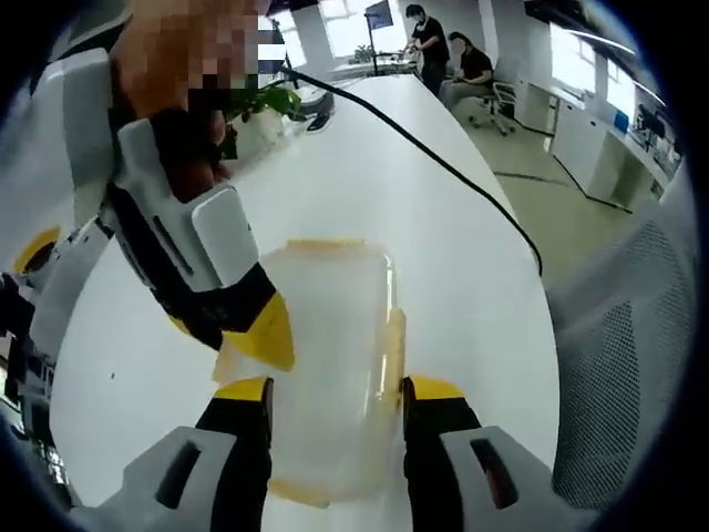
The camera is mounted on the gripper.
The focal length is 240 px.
<question>depth check: the spot at <378, 361> vs the spot at <271, 101>, which is farther
Answer in a sentence.</question>
<answer>From the camera's viewpoint, the farther of the spot at <378, 361> and the spot at <271, 101> is the spot at <271, 101>.</answer>
<question>How far is the spot at <316, 339> from me, looking through this camera? No need to be exact. Answer in a sentence.</question>
<answer>The camera is separated from the spot at <316, 339> by 0.21 meters.</answer>
<question>How far does the camera sit from the spot at <326, 350>? No need to be exact. Answer in a sentence.</question>
<answer>From where the picture was taken, the spot at <326, 350> is about 0.20 meters away.</answer>
<question>camera to the spot at <362, 113> distance pls
No need to be exact. Answer in a sentence.</question>
<answer>In camera coordinates, the spot at <362, 113> has a depth of 0.60 meters.</answer>
<question>Distance between the spot at <362, 113> and the spot at <316, 339> please
No need to be exact. Answer in a sentence.</question>
<answer>As the crow flies, the spot at <362, 113> to the spot at <316, 339> is 0.66 meters.</answer>
<question>Range to the spot at <505, 146>? No need to be exact. Answer in a sentence.</question>
<answer>Seen from the camera, the spot at <505, 146> lies at a depth of 1.91 meters.</answer>
<question>How far is the spot at <326, 350> to the spot at <378, 361>? No need to be exact. Answer in a sentence.</question>
<answer>Between the spot at <326, 350> and the spot at <378, 361>, the distance is 0.05 meters.</answer>
